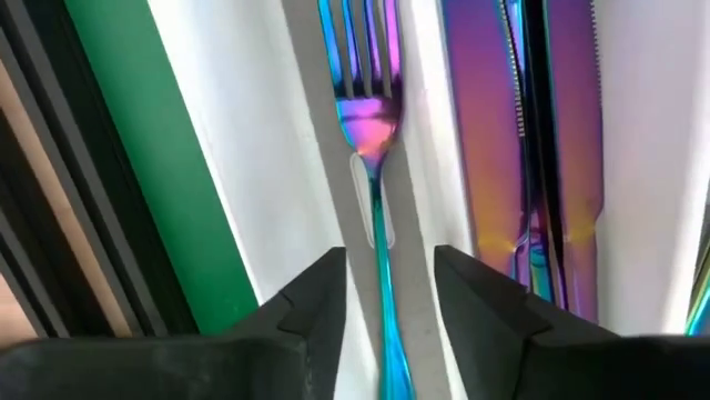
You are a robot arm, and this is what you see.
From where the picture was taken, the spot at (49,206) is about 18.0cm away.
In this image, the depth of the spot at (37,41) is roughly 14.4cm.
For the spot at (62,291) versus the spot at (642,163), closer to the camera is the spot at (642,163).
